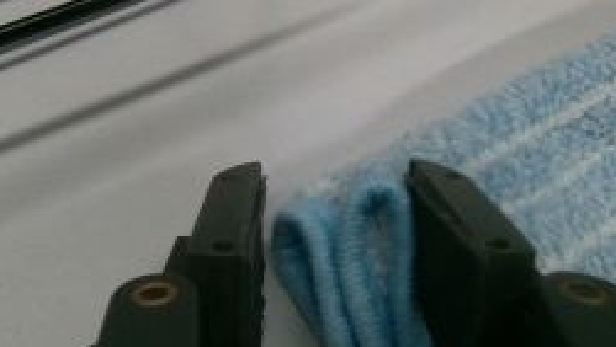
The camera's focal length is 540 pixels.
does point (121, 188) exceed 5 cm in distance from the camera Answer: Yes
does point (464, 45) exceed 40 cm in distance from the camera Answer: No
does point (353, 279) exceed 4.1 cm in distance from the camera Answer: Yes
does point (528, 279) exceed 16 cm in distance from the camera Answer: No
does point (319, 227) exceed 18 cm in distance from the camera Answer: No
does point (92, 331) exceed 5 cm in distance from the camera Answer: Yes
